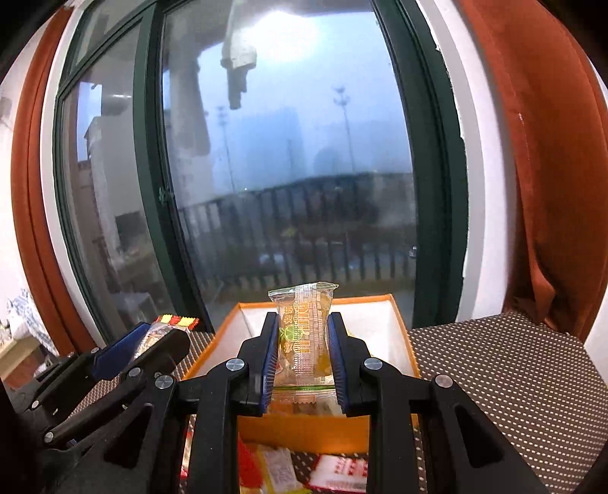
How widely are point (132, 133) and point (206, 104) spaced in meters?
0.315

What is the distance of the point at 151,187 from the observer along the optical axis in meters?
0.562

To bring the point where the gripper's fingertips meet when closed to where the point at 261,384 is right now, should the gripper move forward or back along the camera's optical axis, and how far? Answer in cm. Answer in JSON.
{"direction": "back", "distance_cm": 5.8}

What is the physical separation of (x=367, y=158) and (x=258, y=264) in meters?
0.422

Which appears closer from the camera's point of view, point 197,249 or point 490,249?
point 490,249

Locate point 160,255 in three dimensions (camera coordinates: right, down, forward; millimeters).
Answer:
(-448, -21, 638)

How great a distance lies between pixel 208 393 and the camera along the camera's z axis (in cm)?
6.1

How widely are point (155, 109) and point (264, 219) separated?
1.752 ft

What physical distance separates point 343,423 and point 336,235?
1.584 feet

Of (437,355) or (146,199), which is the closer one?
(437,355)

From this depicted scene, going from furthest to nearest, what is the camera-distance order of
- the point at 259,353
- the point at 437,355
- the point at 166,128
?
the point at 166,128
the point at 437,355
the point at 259,353

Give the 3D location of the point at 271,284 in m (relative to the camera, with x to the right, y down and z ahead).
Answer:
(-0.096, 0.070, 0.700)

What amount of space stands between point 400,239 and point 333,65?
0.504m

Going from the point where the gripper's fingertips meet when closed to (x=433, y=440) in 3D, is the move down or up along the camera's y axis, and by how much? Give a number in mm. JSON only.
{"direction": "down", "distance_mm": 19}

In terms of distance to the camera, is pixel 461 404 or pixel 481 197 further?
pixel 481 197

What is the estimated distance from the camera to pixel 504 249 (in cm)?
38.7

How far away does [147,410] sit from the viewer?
1.98 inches

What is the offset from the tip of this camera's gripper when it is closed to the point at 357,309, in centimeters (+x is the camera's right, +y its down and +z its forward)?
(9.5, 4.9, 27.5)

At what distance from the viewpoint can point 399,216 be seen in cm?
56.5

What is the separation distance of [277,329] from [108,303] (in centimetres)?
137.1

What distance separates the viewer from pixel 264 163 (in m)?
0.572

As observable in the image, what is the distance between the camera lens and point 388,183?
0.540m

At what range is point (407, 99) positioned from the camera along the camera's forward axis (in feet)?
1.394

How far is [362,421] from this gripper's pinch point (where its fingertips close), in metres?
0.148

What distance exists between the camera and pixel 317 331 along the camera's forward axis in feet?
0.374

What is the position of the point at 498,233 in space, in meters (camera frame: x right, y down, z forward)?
(0.428, -0.061, 0.380)

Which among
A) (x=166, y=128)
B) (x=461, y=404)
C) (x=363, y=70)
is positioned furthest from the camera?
(x=166, y=128)
